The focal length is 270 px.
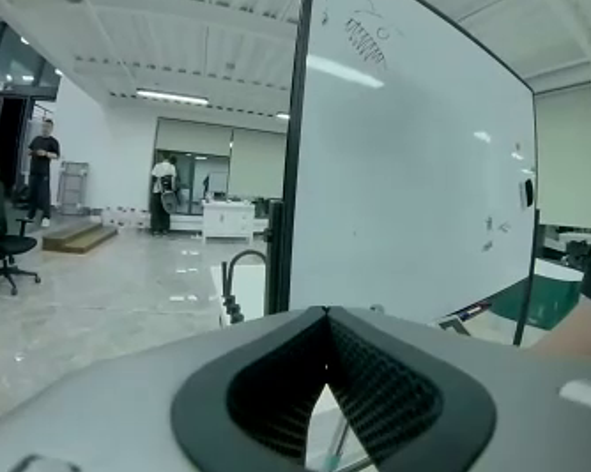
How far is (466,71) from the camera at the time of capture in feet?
1.929

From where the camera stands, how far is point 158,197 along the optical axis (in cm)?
485.2

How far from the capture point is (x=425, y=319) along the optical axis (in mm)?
651

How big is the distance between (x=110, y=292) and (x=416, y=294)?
9.711 ft

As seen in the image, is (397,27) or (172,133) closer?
(397,27)

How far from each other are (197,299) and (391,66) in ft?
9.067

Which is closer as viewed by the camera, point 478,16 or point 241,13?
point 478,16

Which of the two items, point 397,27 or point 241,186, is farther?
point 241,186

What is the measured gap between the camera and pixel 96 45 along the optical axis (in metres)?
2.550

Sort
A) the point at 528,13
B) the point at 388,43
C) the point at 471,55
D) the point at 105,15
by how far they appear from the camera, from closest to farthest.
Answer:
the point at 388,43 → the point at 471,55 → the point at 528,13 → the point at 105,15

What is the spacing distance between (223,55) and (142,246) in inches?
130.26

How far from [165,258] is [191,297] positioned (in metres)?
1.419

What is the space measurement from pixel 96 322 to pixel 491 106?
2.876 m

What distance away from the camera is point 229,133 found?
4725mm

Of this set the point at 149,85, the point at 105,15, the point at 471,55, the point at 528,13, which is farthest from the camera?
the point at 149,85

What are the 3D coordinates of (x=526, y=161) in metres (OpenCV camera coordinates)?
(0.935, -0.262, 0.822)

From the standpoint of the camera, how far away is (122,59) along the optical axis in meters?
3.020

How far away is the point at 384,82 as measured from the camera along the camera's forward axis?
476 mm

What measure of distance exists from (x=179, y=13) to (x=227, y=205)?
136.16 inches

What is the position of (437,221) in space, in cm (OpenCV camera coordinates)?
(35.3, -2.5, 61.1)

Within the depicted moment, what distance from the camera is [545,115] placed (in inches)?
80.64

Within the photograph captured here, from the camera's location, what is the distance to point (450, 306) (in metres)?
0.698

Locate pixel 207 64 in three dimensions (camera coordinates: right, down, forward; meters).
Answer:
(-1.321, -2.395, 3.242)
